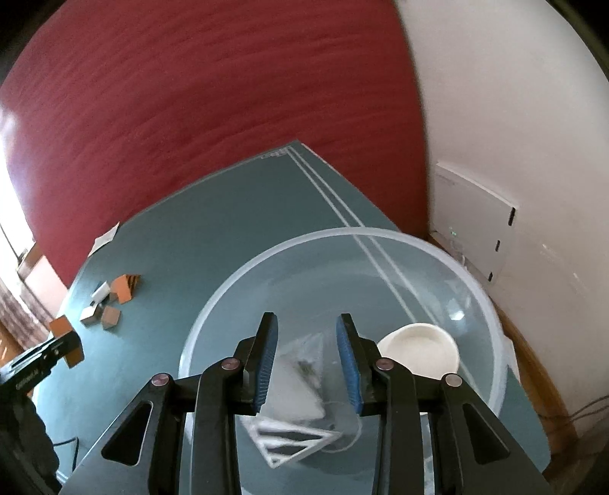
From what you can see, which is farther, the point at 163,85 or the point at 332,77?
the point at 332,77

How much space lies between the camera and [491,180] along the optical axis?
0.594 metres

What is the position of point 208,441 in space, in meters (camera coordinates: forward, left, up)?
(0.043, 0.025, -0.047)

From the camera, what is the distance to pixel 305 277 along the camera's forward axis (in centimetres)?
23.4

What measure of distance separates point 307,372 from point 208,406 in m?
0.122

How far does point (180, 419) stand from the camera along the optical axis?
2.32 inches

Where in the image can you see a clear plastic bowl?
(213, 305)

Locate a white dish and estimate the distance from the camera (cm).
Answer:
(419, 350), 13.8 cm

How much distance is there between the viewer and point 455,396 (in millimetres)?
55

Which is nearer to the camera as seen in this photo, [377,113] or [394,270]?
[394,270]

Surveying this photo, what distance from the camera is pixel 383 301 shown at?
0.644 feet

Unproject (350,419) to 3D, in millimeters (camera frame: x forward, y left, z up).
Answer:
(132, -30, -111)

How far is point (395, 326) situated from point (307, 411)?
9.5 centimetres

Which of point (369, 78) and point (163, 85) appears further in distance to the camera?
point (369, 78)

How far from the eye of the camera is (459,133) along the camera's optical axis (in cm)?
63.8

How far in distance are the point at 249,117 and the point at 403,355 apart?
724mm

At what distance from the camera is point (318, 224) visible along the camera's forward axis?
1.013 ft

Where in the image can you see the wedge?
[75,356]

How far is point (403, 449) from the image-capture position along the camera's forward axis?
0.040 meters

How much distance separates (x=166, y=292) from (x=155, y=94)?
628 millimetres
